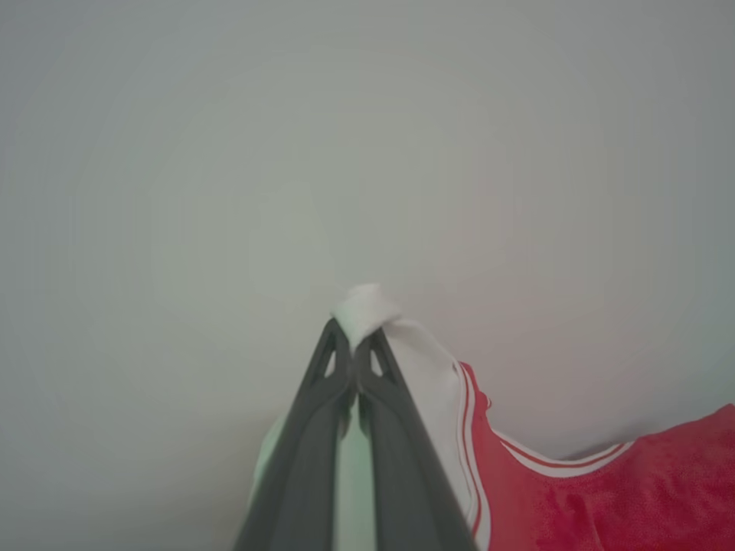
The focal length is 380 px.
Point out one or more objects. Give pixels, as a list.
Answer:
- pale wall (99, 191)
- red jersey (635, 490)

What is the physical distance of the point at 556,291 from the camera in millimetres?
315

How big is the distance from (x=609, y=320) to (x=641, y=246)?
6.9 cm

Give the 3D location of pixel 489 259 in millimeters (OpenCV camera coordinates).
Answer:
(96, -13, 301)

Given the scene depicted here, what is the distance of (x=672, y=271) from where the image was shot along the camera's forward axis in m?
0.328

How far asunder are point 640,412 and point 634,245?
149mm

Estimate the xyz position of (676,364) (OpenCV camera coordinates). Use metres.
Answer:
(0.272, 0.079, 0.332)

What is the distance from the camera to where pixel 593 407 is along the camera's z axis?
33.4 cm

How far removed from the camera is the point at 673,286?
32.9 centimetres

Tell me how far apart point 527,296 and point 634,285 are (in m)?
0.099

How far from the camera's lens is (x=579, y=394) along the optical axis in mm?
331

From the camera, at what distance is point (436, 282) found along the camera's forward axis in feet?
0.978

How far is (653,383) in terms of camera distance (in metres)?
0.333

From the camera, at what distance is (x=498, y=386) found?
32.8 cm
